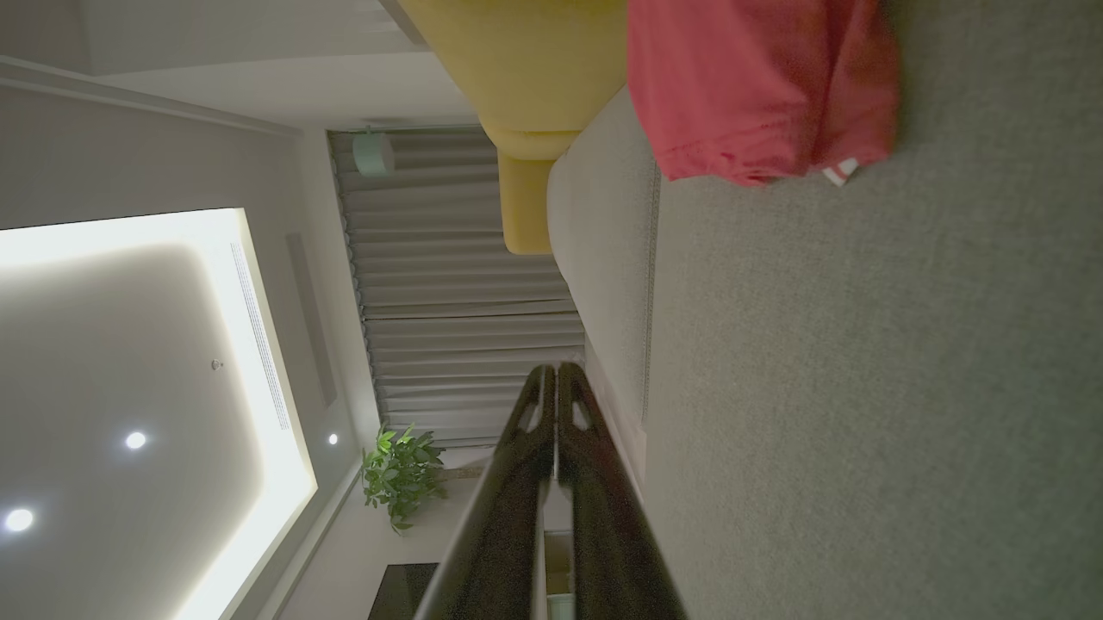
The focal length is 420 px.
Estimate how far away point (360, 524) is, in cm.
333.7
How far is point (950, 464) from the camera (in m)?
0.12
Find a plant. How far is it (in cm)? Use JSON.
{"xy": [403, 463], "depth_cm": 334.9}
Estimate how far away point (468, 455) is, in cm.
417.5
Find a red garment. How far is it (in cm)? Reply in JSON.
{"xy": [763, 76], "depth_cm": 13.6}
